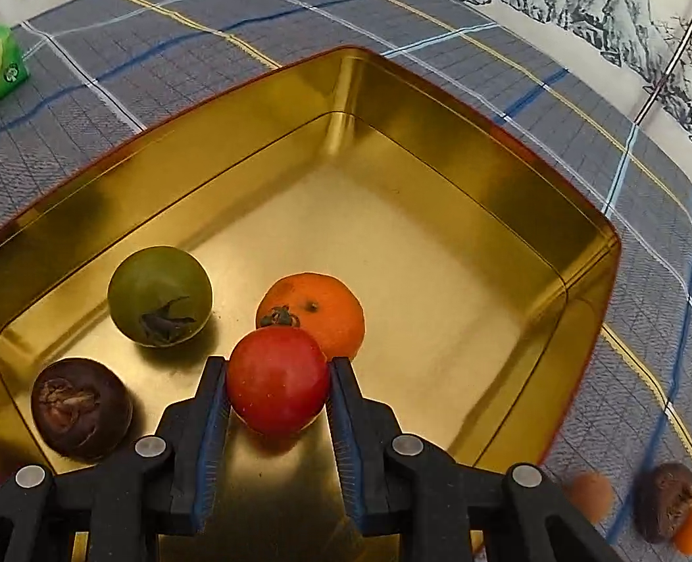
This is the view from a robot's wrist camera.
[request] Straight-line distance, the spot at pixel (x=457, y=117) to the spot at pixel (x=386, y=273)?
[A] 8.8 cm
[B] 4.5 cm
[reply] [A] 8.8 cm
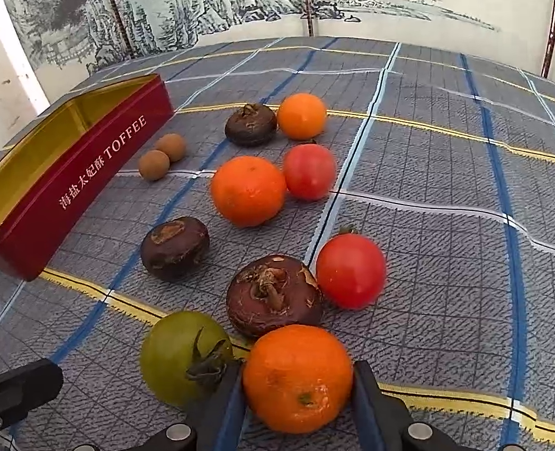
[request] Straight-line distance, the spot at pixel (x=437, y=316) to the spot at pixel (x=47, y=238)?
[A] 25.8 cm
[B] 15.0 cm
[reply] [A] 25.8 cm
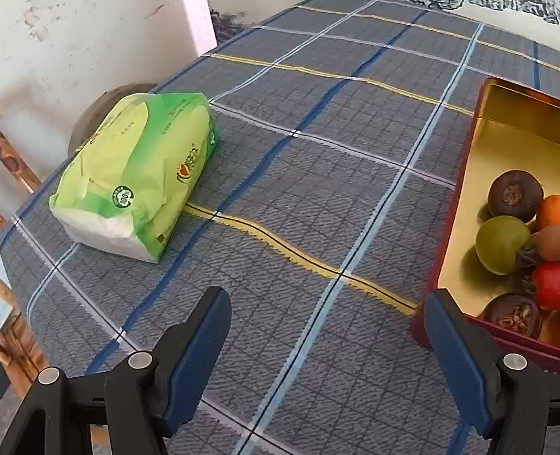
[request] Straight-line distance, the spot at pixel (x=299, y=369) to the spot at pixel (x=67, y=280)?
[A] 19.0 cm
[B] 28.9 cm
[reply] [A] 19.0 cm
